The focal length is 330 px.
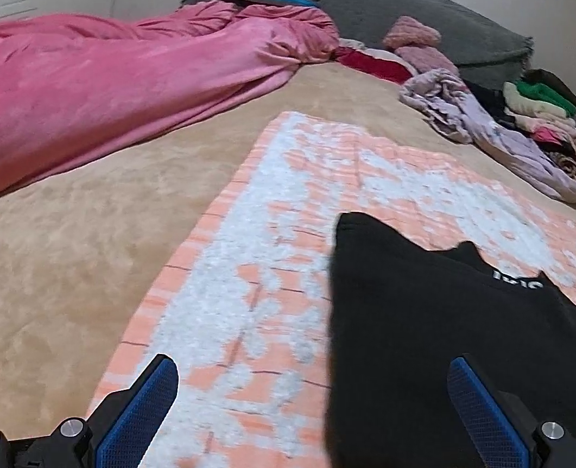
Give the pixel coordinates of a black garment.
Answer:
[447, 356]

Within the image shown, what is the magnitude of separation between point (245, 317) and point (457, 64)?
201.1 centimetres

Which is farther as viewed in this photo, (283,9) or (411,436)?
(283,9)

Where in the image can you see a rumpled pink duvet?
(39, 101)

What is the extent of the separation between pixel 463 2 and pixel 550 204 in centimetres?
169.9

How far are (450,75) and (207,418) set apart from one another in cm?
120.1

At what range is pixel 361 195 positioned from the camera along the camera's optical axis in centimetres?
41.2

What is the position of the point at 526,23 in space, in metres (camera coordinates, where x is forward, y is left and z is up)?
(1.430, -1.492, 1.436)

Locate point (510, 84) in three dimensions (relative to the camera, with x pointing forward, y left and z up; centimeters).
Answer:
(156.7, -132.1, 95.7)

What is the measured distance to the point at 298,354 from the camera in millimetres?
212

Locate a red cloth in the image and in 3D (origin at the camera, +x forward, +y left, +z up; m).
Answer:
(374,63), at (1.452, -0.404, 0.844)

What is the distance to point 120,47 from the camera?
45.4 cm

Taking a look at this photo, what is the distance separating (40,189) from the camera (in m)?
0.310

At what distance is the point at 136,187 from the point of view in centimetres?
33.7

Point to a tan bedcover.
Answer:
(12, 302)

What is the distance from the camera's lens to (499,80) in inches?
62.58

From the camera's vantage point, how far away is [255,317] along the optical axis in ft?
0.759

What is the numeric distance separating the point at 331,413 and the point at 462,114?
0.970m

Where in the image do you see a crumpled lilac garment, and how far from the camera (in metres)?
[474, 122], 0.839 metres

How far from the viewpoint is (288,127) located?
1.843 feet

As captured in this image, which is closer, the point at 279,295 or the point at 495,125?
the point at 279,295

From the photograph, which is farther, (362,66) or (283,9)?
(362,66)

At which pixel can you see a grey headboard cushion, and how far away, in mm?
(365, 3), 1559 mm
